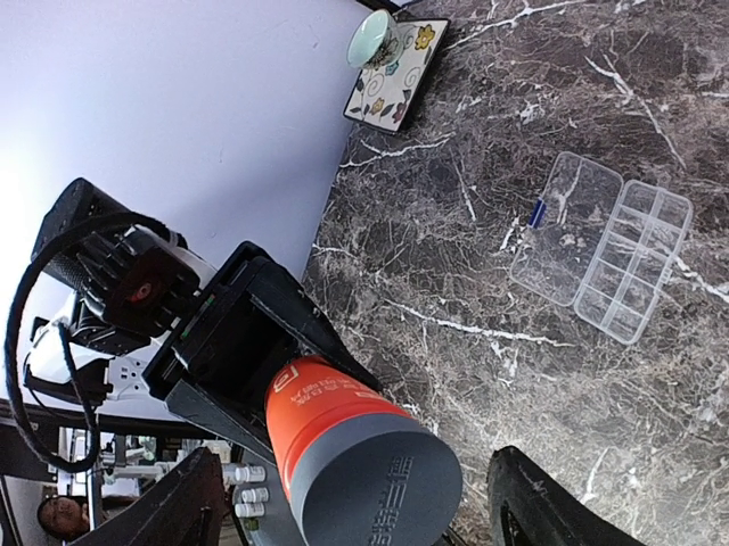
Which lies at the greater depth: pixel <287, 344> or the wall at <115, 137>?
the wall at <115, 137>

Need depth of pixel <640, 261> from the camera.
26.6 cm

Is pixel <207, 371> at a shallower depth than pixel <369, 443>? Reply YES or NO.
NO

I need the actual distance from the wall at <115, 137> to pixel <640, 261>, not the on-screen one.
75.3 cm

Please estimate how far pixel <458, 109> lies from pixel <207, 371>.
45.3 cm

